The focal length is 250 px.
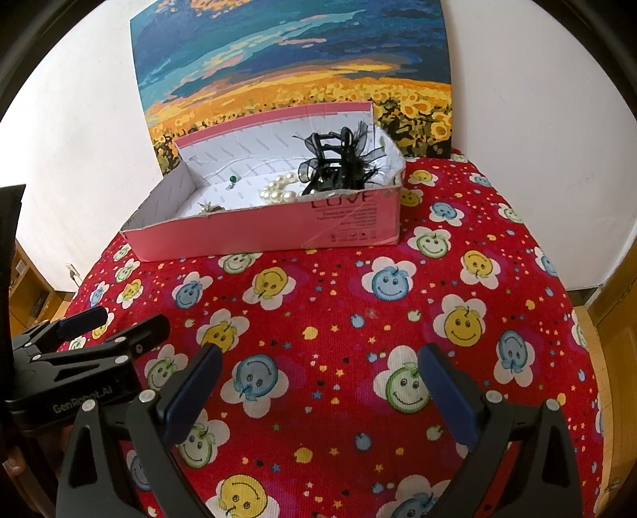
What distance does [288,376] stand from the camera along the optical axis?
132 mm

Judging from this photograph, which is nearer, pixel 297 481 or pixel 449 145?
pixel 297 481

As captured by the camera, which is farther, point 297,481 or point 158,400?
point 297,481

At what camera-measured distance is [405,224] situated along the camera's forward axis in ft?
0.68

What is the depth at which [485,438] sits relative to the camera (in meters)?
0.04

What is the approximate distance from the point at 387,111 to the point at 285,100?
144 millimetres

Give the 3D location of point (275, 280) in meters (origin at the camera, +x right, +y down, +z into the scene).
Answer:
(-0.033, 0.003, 0.186)

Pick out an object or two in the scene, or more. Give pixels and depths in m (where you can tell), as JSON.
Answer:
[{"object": "black feathered hair clip", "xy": [342, 163], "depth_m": 0.202}, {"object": "green bead earring", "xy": [232, 180], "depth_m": 0.315}, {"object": "pearl bracelet", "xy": [279, 189]}, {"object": "pink cardboard box", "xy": [279, 231], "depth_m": 0.183}]

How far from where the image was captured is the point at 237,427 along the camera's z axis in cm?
11.3

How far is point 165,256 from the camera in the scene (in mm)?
219

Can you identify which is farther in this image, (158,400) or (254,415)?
(254,415)

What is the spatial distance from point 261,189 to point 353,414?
0.26m

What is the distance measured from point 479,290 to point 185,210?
344 mm

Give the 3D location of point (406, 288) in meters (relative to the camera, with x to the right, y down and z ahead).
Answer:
(0.061, 0.009, 0.163)

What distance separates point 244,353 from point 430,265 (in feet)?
0.48

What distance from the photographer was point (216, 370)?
0.10 metres

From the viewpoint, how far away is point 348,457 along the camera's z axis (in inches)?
3.81

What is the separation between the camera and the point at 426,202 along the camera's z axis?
0.23 meters
